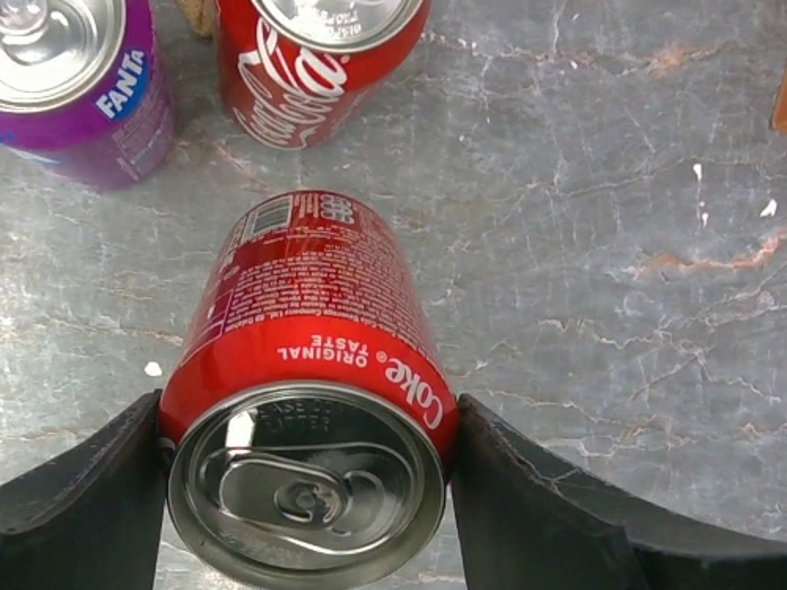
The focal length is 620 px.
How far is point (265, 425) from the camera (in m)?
0.112
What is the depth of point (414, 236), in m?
0.292
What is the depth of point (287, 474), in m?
0.115
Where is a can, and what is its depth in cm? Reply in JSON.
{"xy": [310, 414], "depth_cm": 11.1}
